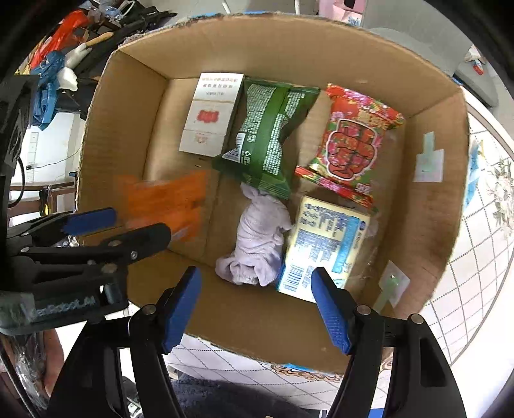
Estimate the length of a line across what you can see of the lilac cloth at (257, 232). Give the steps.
Physical span ≈ 9.2 cm
Edge pixels: (242, 283), (270, 195)
Apparent span = √((270 − 242)² + (283 − 195)²) = 92 px
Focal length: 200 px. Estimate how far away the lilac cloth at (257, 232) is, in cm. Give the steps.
Distance from the camera = focal length × physical span ÷ apparent span = 200 × 9.2 ÷ 92 = 20.0 cm
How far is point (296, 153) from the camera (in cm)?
20.1
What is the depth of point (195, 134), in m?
0.205
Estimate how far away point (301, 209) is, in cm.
17.0
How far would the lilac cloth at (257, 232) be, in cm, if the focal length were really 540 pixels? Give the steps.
Distance from the camera = focal length × physical span ÷ apparent span = 540 × 9.2 ÷ 92 = 54.0 cm
